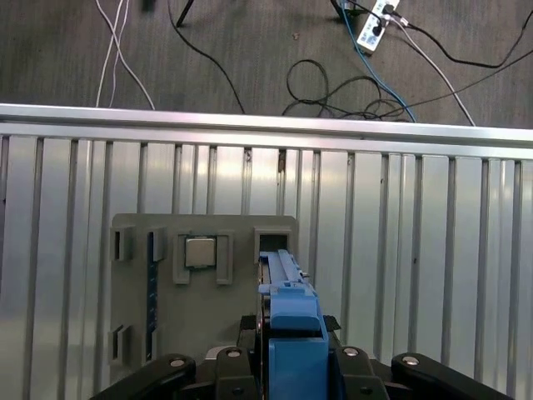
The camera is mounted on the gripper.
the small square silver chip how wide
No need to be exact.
Approx. 3 centimetres
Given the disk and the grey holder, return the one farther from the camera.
The grey holder
